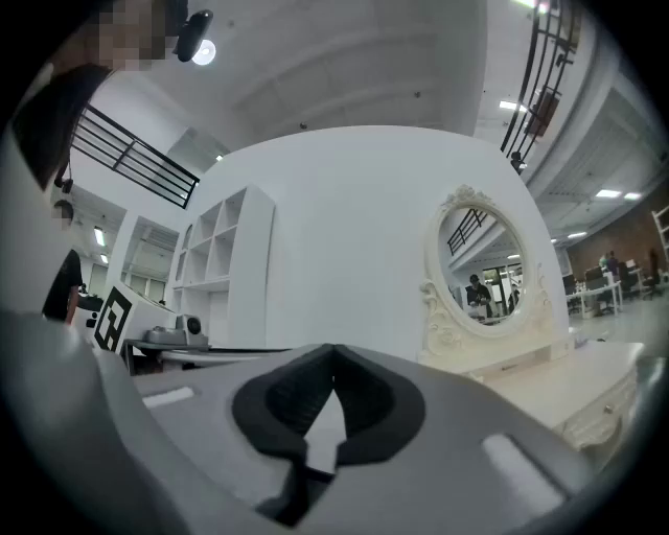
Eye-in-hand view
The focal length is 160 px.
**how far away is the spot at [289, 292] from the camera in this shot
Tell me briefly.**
The spot at [289, 292] appears at a camera distance of 87.4 cm.

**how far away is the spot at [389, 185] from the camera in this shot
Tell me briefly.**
The spot at [389, 185] appears at a camera distance of 82.9 cm.

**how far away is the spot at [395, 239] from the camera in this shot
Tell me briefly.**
The spot at [395, 239] appears at a camera distance of 74.1 cm.

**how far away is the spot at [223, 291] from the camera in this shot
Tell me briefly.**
The spot at [223, 291] appears at a camera distance of 102.2 cm.

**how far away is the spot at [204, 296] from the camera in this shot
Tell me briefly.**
The spot at [204, 296] appears at a camera distance of 106.8 cm.

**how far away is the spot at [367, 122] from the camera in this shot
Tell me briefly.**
The spot at [367, 122] appears at a camera distance of 309.5 cm.

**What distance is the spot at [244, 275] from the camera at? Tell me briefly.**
Looking through the camera, the spot at [244, 275] is about 78.2 cm away.

